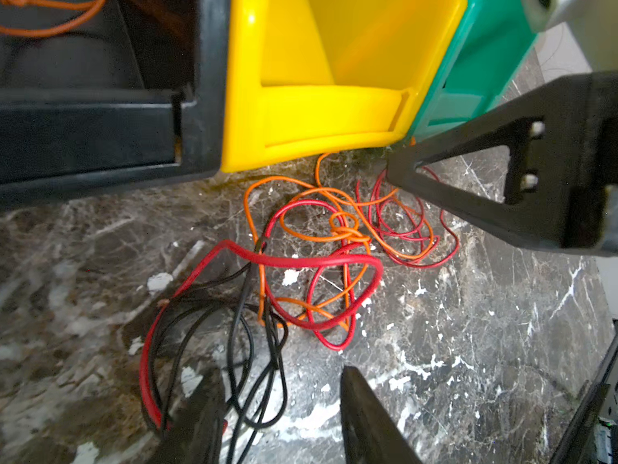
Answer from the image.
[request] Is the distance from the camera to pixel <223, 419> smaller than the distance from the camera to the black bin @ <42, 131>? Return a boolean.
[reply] False
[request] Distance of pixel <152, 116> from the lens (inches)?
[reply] 2.9 inches
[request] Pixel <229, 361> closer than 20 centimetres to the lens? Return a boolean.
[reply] True
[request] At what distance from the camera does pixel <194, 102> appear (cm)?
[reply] 7.7 centimetres
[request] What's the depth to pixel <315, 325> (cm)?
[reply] 13.5 centimetres
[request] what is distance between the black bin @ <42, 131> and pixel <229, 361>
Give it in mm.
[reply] 98 millimetres
